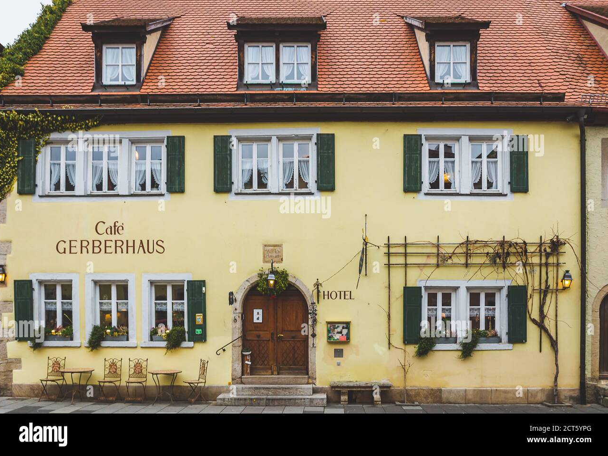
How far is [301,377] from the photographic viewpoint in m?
11.7

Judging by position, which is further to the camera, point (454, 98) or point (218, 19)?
point (218, 19)

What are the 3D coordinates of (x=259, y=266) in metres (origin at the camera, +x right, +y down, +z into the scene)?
(-1.04, 0.90, 11.71)

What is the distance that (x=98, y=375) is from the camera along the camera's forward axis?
11.7 m

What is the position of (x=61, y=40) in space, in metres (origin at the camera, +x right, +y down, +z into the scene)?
(-6.73, -5.21, 13.83)

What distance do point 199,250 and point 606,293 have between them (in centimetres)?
960

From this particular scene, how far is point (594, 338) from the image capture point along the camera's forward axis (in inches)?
454

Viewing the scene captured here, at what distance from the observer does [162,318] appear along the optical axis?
11883 millimetres

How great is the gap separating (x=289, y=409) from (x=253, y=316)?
7.75ft

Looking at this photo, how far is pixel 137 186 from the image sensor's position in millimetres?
11971

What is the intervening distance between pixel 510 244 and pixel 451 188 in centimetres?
187

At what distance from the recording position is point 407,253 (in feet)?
38.1

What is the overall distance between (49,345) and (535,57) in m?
14.2

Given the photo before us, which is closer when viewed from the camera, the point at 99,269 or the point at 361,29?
the point at 99,269

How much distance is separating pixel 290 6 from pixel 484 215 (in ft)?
28.2

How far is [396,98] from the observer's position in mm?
11698

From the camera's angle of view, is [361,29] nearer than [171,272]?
No

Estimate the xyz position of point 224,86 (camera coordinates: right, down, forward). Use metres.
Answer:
(-1.97, -3.52, 12.36)

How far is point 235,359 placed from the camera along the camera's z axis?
11644mm

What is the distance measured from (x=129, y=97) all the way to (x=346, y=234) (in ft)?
20.0

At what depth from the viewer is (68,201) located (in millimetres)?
11904
